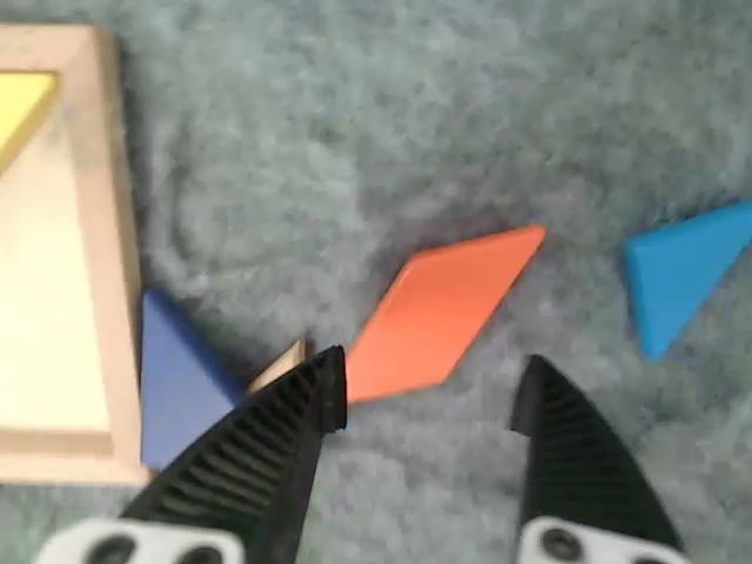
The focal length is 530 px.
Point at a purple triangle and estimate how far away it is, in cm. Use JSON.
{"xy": [178, 381], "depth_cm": 14.7}
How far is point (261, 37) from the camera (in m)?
0.130
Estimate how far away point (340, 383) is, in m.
0.118
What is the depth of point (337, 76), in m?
0.132
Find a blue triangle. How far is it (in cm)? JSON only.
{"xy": [687, 270], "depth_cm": 13.7}
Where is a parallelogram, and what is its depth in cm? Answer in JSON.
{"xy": [445, 308], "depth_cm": 14.4}
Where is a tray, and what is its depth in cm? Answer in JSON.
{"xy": [119, 235], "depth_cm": 13.6}
